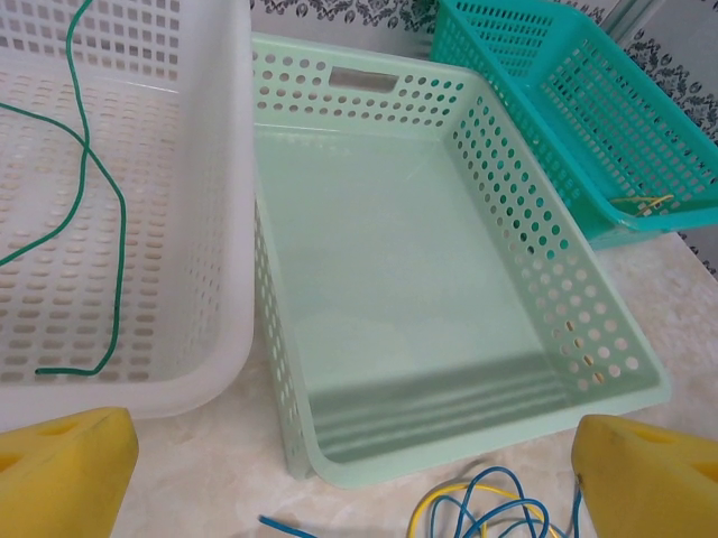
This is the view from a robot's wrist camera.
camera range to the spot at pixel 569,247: 13.9 in
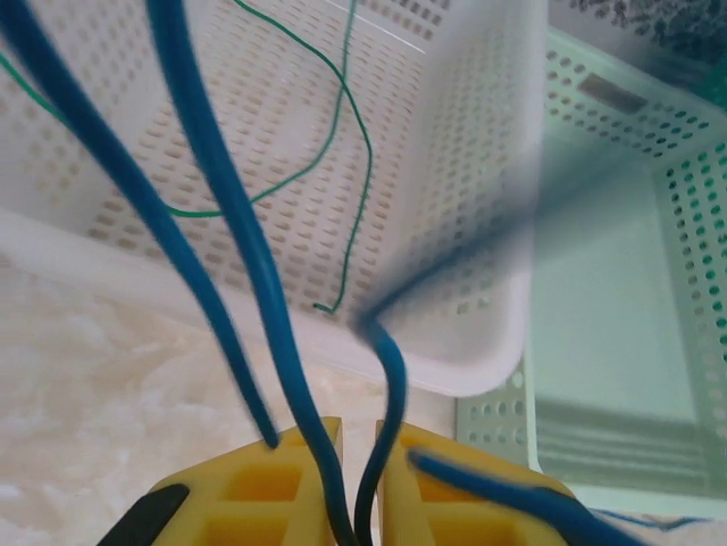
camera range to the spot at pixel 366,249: 12.1 in
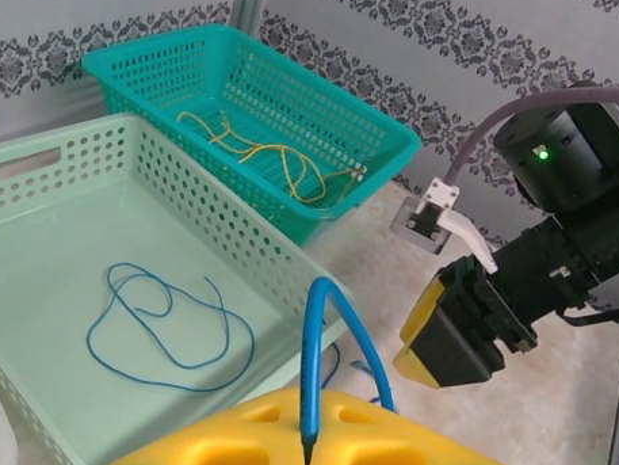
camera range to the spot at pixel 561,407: 21.9 in
